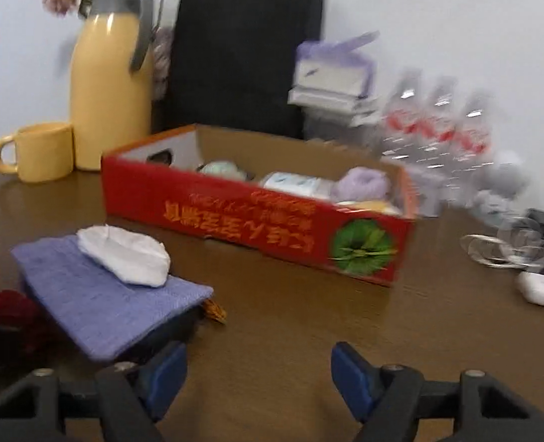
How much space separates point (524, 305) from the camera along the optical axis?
335mm

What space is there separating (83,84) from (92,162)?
0.406 feet

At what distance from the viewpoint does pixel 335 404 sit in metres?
0.206

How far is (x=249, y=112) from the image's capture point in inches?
23.56

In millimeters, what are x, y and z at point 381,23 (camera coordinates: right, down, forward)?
(191, -350, 574)

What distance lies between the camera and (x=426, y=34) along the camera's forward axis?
21.78 inches

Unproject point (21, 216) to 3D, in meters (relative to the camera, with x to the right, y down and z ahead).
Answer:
(-0.300, -0.013, 0.377)

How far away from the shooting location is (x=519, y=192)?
0.539m

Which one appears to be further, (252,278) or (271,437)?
(252,278)

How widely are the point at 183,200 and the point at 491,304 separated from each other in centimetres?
33.1

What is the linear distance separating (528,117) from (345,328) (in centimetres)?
55.0

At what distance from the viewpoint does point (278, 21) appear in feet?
1.744

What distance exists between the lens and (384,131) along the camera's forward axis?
0.593 m

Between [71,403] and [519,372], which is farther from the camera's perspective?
[519,372]

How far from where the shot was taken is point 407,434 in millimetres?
60

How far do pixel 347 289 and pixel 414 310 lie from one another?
64 mm

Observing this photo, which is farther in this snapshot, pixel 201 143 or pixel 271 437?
pixel 201 143
